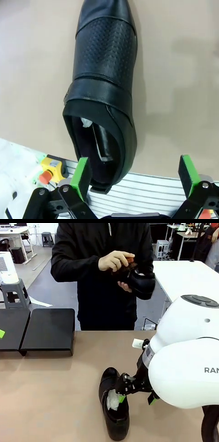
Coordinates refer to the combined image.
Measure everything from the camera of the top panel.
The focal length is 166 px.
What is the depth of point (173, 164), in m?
0.262
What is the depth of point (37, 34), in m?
0.241
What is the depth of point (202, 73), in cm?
20.4
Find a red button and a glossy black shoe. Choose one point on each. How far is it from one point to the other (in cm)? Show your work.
Red button: at (45, 177), depth ≈ 45.3 cm
Glossy black shoe: at (106, 73), depth ≈ 16.4 cm
Gap in the image plane ≈ 35.4 cm
Depth gap = 45.3 - 16.4 = 28.9 cm
Straight-line distance = √(gap in the image plane² + depth gap²) = √(35.4² + 28.9²) = 45.7 cm
